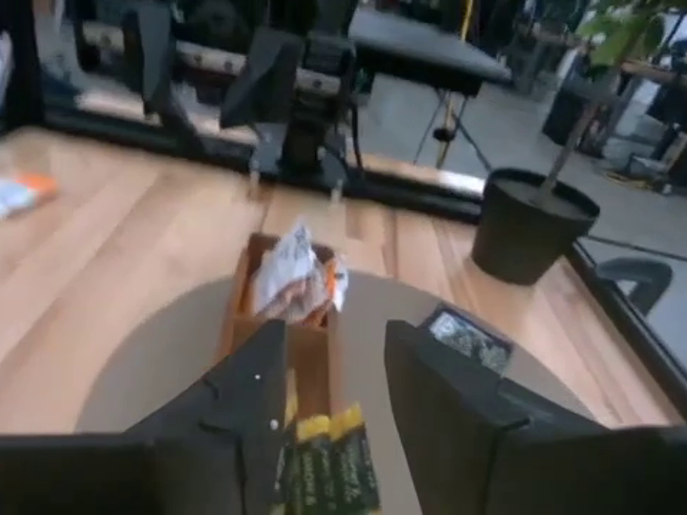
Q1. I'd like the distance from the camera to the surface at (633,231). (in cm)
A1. Approximately 317.5 cm.

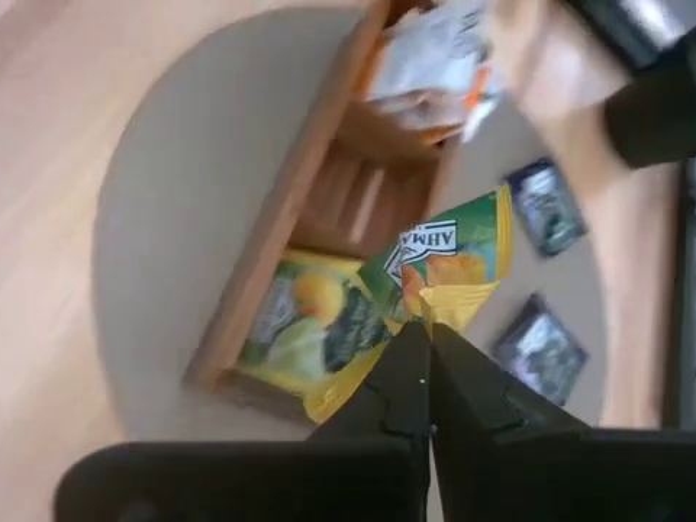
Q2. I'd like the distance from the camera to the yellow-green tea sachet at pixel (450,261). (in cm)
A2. Approximately 12.6 cm.

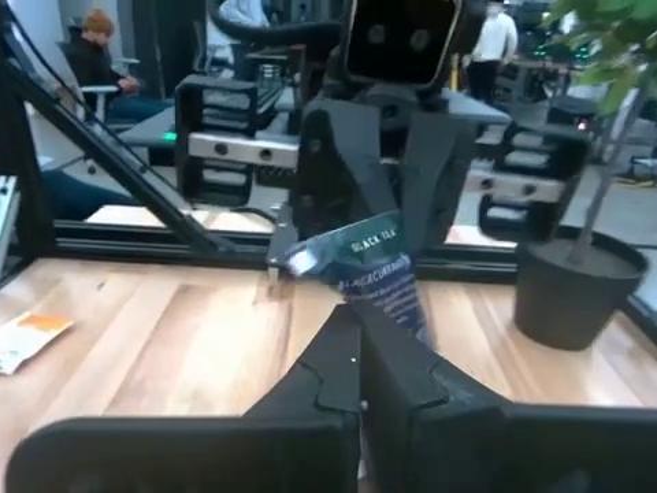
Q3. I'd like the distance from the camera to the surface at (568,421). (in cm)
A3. Approximately 3.6 cm.

